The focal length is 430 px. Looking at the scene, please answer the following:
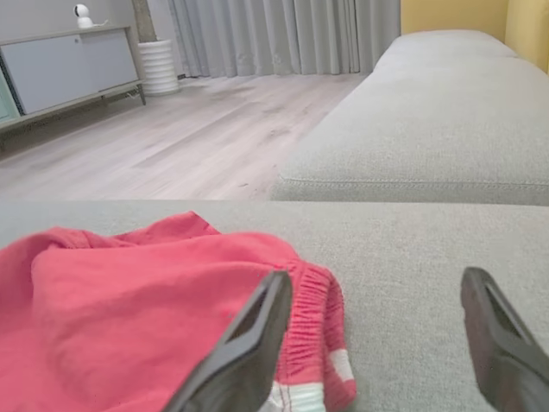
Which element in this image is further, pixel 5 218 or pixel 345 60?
pixel 345 60

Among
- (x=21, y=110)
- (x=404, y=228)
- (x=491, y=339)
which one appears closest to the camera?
(x=491, y=339)

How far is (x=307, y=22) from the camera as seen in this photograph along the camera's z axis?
363.5 cm

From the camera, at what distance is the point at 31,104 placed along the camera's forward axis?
7.994 feet

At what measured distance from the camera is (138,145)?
7.408ft

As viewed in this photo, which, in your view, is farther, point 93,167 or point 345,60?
point 345,60

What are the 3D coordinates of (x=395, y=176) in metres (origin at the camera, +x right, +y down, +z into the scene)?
(0.166, -0.042, 0.574)

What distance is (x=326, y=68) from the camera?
3.720 meters

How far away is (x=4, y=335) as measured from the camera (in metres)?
0.293

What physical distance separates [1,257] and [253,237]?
17.5cm

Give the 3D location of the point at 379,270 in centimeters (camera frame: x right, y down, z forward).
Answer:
(7.3, 4.5, 28.9)

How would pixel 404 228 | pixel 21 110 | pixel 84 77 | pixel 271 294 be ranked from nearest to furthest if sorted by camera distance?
pixel 271 294, pixel 404 228, pixel 21 110, pixel 84 77

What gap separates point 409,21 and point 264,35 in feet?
4.911

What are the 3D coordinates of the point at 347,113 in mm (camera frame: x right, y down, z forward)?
(142, -180, 836)

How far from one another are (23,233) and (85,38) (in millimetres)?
2593

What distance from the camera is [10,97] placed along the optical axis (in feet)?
7.680

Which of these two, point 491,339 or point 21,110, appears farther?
point 21,110

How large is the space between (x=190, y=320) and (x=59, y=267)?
10.0cm

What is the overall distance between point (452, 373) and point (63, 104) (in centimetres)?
275.8

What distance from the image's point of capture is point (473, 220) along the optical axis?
353 mm

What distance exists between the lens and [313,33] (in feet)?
11.965

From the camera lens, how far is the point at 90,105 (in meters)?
3.286

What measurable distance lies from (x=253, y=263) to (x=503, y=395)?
0.491 ft
